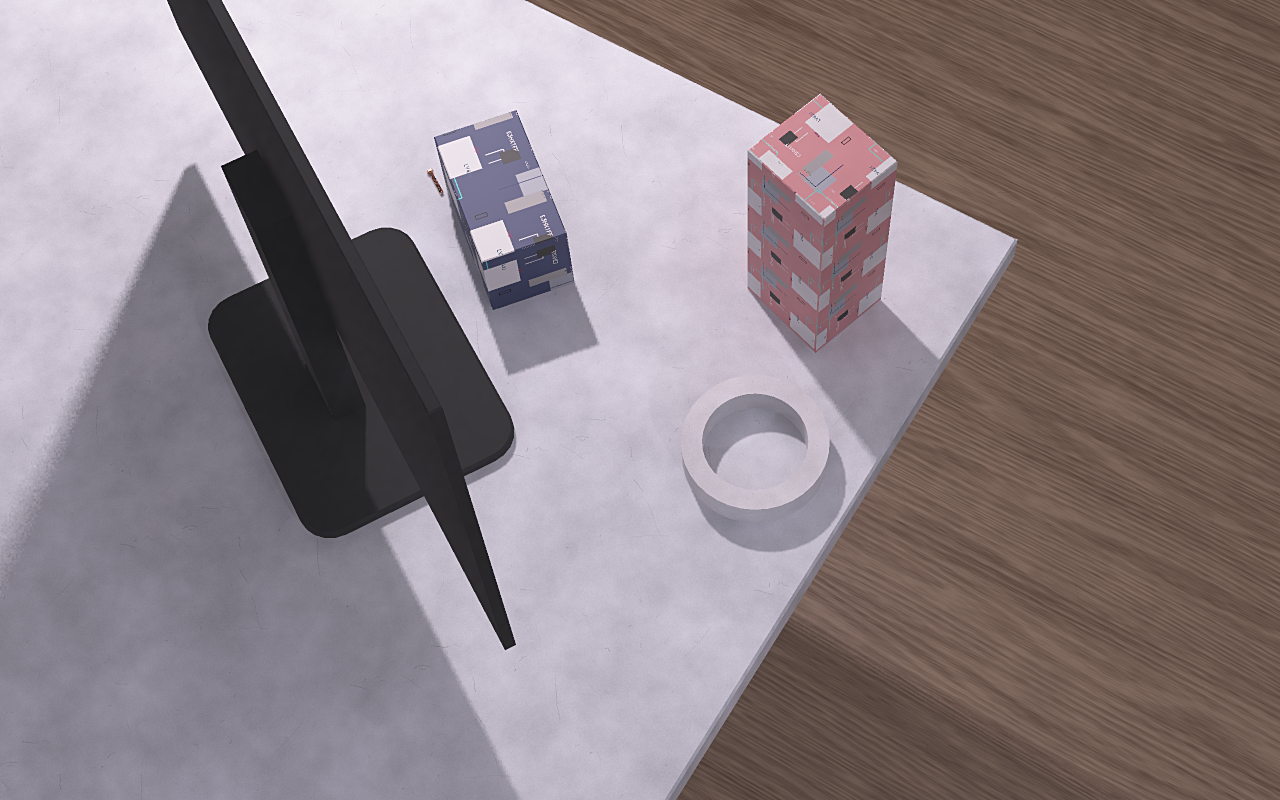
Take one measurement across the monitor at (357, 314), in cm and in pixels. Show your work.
True size ≈ 16.9 cm
Edges: (230, 378), (432, 277)
Size in the image = √((432 − 230)² + (378 − 277)²) = 226 px
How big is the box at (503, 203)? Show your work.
True size ≈ 13.6 cm
Edges: (473, 124), (538, 294)
Size in the image = √((538 − 473)² + (294 − 124)²) = 182 px
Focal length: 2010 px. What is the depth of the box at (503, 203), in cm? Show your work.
Depth = focal length × true size ÷ size in the image = 2010 × 13.6 ÷ 182 = 150.2 cm
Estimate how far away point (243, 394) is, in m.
1.49
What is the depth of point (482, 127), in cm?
150.8
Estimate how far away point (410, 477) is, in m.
1.45
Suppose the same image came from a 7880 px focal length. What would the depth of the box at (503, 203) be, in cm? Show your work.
Depth = focal length × true size ÷ size in the image = 7880 × 13.6 ÷ 182 = 588.8 cm
